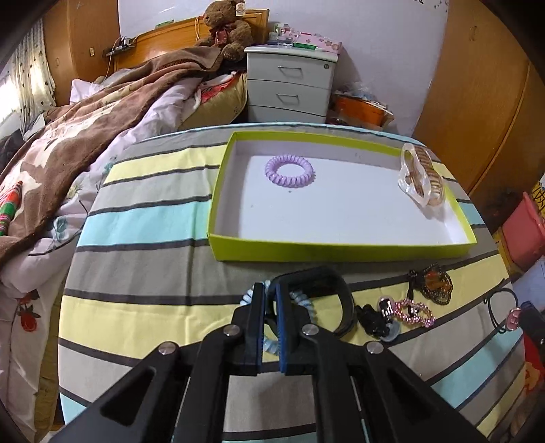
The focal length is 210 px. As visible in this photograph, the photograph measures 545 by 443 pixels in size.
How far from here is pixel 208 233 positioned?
13.8 centimetres

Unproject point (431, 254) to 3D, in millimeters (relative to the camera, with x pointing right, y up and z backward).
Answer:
(159, -20, -160)

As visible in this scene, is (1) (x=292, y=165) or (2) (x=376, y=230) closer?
(2) (x=376, y=230)

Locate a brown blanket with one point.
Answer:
(85,136)

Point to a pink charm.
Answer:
[512, 320]

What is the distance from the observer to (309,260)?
0.161 meters

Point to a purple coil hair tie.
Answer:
[290, 171]

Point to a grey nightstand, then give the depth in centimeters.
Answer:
[290, 88], 76.3 centimeters

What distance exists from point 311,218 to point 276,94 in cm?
87.5

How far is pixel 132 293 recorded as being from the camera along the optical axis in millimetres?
141

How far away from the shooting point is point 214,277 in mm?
154

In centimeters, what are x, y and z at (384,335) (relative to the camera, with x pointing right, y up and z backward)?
(8.4, -7.4, -12.3)

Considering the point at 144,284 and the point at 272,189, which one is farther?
the point at 272,189

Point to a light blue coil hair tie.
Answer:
(303, 302)

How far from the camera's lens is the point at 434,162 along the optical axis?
0.287m

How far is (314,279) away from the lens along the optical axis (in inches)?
5.51

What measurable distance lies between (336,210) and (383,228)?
5.2 centimetres

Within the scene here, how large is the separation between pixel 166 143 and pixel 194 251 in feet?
0.665

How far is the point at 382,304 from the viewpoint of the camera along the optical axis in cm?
13.3

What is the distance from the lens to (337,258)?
156mm

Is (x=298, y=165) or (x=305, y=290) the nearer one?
(x=305, y=290)

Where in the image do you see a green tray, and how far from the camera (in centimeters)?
(341, 251), 14.7 centimeters

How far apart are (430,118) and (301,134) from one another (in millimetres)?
1195
